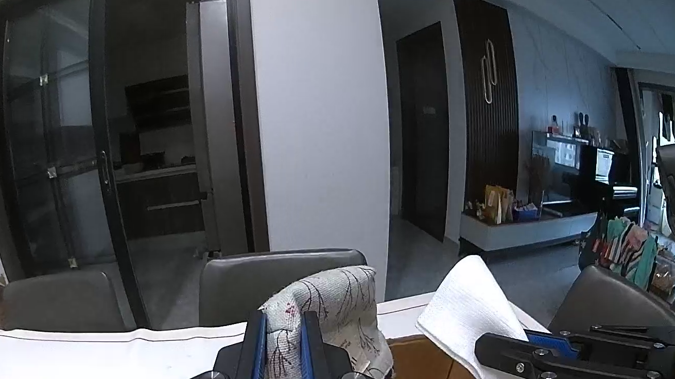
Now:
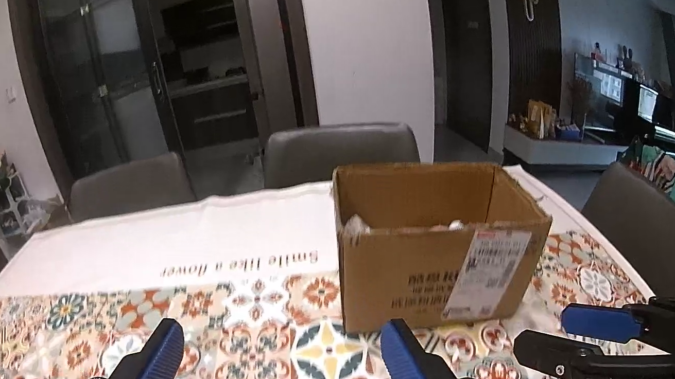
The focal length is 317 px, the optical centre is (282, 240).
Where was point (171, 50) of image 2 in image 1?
[131, 130]
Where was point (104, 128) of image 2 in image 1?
[51, 212]
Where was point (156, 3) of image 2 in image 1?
[119, 80]
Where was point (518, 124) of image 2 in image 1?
[474, 211]
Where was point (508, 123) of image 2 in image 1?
[465, 211]
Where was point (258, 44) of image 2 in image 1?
[210, 139]
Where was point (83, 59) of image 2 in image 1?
[40, 131]
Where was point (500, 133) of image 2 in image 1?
[456, 222]
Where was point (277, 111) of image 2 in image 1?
[226, 212]
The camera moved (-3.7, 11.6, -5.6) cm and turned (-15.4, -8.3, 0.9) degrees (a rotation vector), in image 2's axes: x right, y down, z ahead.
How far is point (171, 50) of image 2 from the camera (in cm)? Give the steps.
Match in image 1: (131, 130)
Lens distortion: too large to triangulate
Depth by eye ≈ 295.2 cm
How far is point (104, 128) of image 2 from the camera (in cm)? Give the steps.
Match in image 1: (51, 212)
Lens distortion: too large to triangulate
Depth by eye ≈ 148.5 cm
